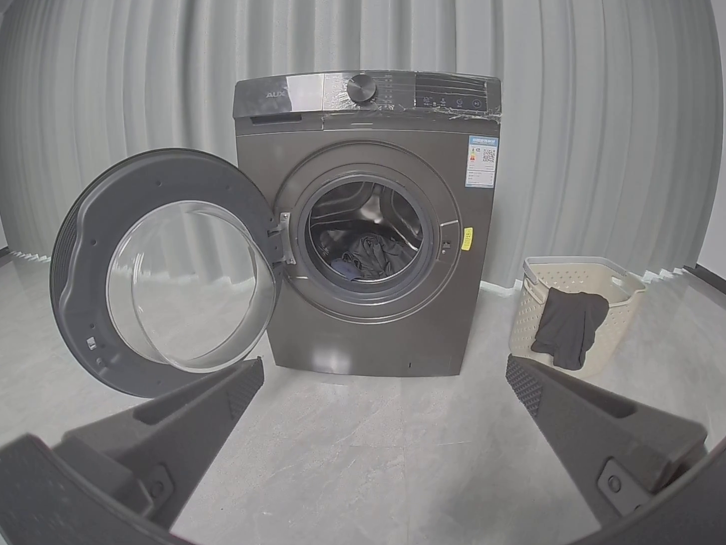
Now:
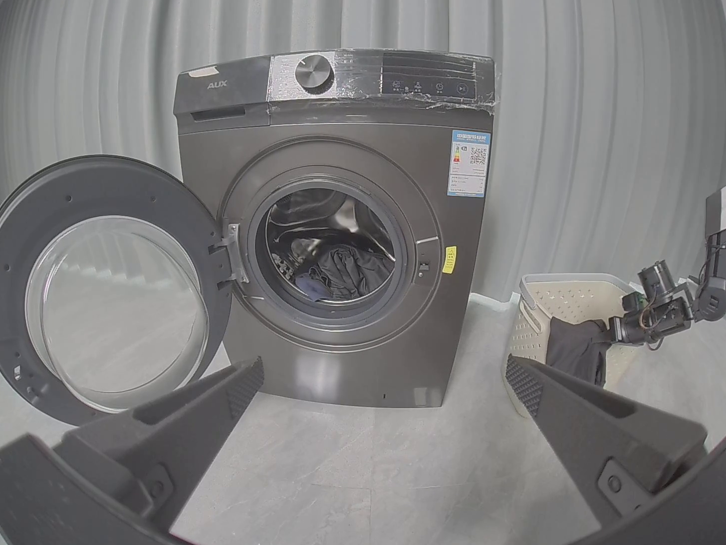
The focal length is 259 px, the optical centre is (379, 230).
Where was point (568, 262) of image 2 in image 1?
[567, 250]
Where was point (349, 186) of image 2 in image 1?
[387, 179]
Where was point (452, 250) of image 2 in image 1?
[469, 230]
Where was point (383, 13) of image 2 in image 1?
[399, 27]
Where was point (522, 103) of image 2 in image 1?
[522, 107]
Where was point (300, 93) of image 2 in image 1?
[350, 105]
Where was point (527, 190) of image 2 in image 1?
[527, 185]
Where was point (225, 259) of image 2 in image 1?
[278, 242]
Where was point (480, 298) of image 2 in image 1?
[487, 286]
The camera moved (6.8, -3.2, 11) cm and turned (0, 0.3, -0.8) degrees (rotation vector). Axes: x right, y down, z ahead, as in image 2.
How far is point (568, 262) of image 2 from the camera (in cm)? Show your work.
In image 1: (567, 250)
Lens distortion: too large to triangulate
Depth by eye ~ 107.2 cm
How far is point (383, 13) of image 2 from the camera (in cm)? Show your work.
In image 1: (399, 27)
Lens distortion: too large to triangulate
Depth by eye ~ 75.4 cm
